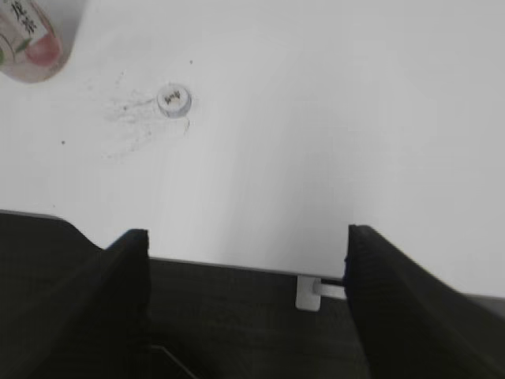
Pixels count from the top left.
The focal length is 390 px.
Seen from the wrist camera, the label @ (21, 15) is offset from the fingertips by 17.6 centimetres left.
The left/right gap between the gripper fingers and the bottle measures 18.4 centimetres left.
According to the wrist camera, the bottle sits relative to the claw's center line at 2.6 centimetres up.
The end-effector-frame vertical offset from the gripper line to the label @ (21, 15) comes out to 6.0 centimetres up.
